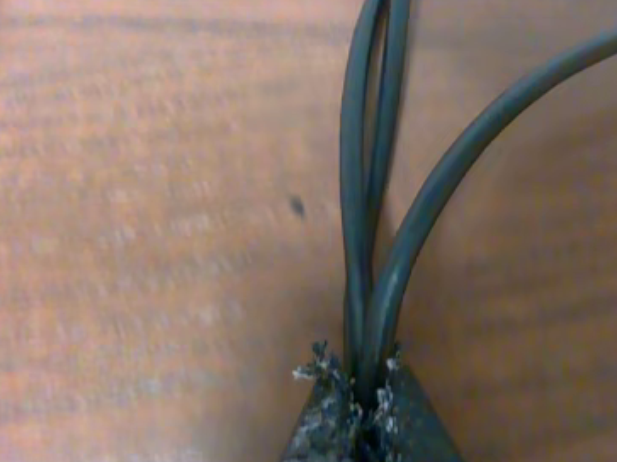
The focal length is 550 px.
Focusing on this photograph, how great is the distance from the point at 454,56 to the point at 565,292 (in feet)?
0.181

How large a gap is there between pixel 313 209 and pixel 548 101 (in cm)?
5.5

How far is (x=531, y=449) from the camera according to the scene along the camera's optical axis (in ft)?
0.312

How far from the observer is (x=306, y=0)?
0.417 ft

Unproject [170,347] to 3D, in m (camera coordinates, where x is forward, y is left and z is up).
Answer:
(0.107, 0.026, -0.022)

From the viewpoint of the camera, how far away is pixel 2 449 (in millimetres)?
105

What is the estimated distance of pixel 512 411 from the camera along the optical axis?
97mm

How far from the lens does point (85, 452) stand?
4.08 inches

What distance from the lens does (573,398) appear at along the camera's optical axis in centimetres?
9.7

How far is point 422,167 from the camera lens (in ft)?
0.367

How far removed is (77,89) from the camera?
0.126 metres

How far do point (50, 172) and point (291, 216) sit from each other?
0.174 feet

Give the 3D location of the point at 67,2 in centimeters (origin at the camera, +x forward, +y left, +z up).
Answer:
(13.3, 5.7, 5.5)

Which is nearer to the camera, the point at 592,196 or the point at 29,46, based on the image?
the point at 592,196

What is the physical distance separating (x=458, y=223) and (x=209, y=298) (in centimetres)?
5.1

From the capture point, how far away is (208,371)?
105 millimetres

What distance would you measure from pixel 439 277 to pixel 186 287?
1.94 inches

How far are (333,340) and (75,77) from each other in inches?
3.26

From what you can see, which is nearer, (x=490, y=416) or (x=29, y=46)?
(x=490, y=416)

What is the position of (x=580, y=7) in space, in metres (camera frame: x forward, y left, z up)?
(0.118, -0.062, 0.051)
